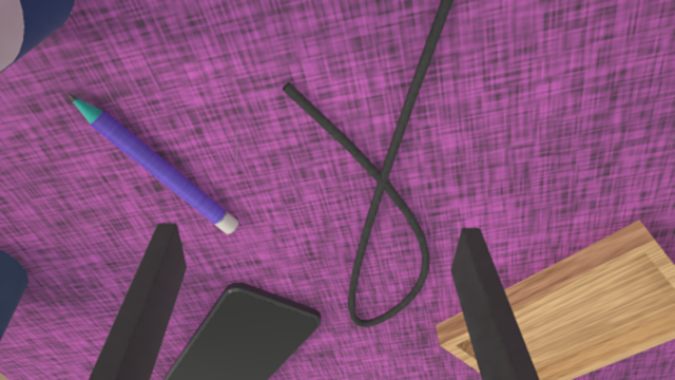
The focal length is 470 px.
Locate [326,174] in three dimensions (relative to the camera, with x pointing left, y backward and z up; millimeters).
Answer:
(6, -258, 8)

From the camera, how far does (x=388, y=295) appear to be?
0.323 meters

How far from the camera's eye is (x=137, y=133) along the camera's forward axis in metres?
0.242

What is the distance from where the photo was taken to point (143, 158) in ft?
0.788

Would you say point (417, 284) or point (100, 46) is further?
point (417, 284)

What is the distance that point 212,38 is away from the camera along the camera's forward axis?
8.29 inches

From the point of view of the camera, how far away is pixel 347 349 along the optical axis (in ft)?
1.199

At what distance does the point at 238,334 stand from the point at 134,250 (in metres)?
0.097

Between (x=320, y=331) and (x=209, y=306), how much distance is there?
0.084 meters

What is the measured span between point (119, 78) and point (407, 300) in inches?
8.72

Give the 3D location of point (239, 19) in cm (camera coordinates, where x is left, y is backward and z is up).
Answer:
(4.3, -20.5, 7.5)

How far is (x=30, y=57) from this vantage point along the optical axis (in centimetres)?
21.6

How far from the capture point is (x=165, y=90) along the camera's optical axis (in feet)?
0.744

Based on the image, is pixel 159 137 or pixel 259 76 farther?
pixel 159 137

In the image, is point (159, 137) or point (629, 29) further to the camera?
point (159, 137)

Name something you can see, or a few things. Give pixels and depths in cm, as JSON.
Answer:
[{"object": "phone", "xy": [245, 336], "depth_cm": 34.0}, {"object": "tray", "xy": [590, 309], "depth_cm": 32.8}, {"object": "pen", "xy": [155, 165], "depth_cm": 24.4}]

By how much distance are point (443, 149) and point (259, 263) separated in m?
0.139

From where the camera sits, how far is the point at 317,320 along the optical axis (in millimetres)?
329
